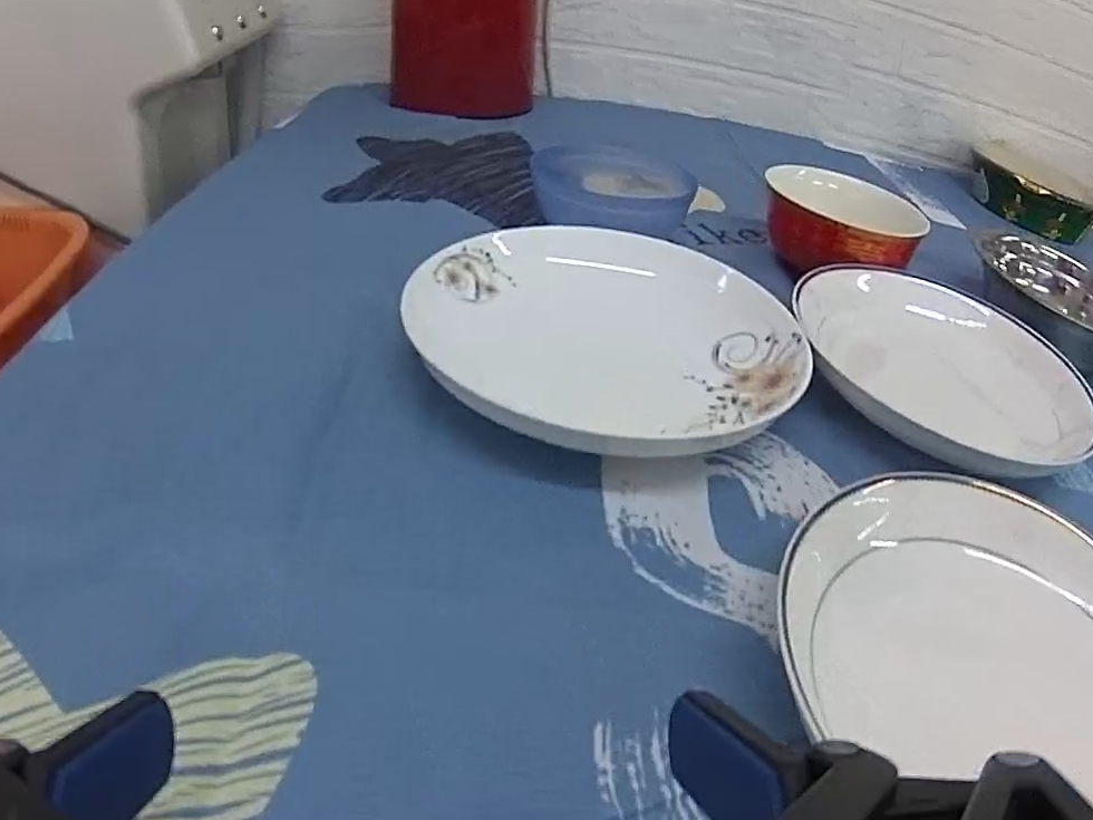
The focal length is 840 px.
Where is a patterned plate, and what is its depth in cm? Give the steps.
Pixel: (616, 343)
Opposite edges: (401, 314), (811, 369)
Size in the image = sqrt((811 - 401)^2 + (369 - 314)^2) = 414 px
Actual size: about 17.8 cm
Depth = focal length * actual size / size in the image = 840 * 17.8 / 414 = 36.1 cm
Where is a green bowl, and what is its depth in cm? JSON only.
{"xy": [1048, 206], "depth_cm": 61.2}
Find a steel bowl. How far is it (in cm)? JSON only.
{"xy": [1012, 282], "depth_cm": 40.5}
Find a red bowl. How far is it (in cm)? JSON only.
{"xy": [857, 232], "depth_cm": 41.1}
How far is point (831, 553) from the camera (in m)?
0.262
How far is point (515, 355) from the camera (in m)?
0.374
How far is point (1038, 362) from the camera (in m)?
0.375
